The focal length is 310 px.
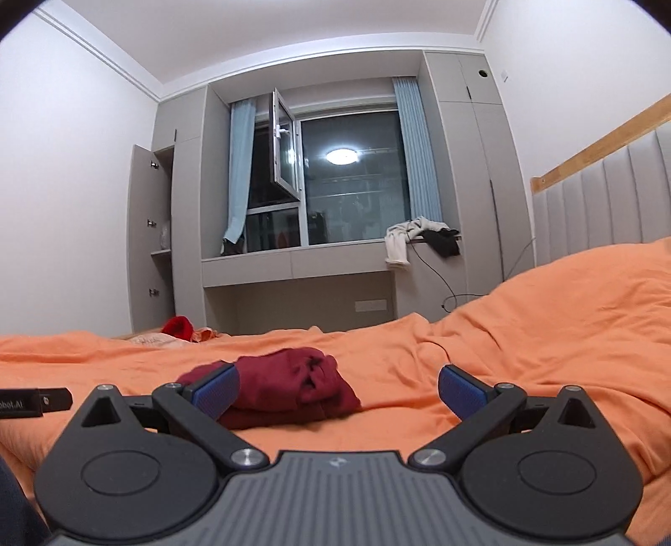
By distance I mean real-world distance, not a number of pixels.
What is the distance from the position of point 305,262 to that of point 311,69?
1745 mm

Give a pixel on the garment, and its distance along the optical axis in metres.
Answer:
(289, 382), 0.333 metres

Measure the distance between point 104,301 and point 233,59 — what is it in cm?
229.2

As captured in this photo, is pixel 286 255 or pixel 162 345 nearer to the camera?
pixel 162 345

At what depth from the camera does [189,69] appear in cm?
207.3

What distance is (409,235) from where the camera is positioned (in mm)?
2013

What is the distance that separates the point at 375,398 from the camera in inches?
15.78

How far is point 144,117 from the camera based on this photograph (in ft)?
6.596

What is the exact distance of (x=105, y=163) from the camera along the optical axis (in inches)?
65.18

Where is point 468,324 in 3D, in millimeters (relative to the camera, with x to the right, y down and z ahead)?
(286, 77, 648)

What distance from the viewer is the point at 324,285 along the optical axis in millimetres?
2605

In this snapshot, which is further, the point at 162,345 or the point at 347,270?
the point at 347,270

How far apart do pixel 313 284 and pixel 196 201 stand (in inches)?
46.50

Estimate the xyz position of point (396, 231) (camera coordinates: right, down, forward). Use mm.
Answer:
(389, -395, 2082)

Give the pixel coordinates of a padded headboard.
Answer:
(604, 210)

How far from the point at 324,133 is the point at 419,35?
140.3 cm

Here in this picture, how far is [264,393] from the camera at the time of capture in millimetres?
326

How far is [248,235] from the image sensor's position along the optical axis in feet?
9.425

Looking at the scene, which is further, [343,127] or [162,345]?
[343,127]
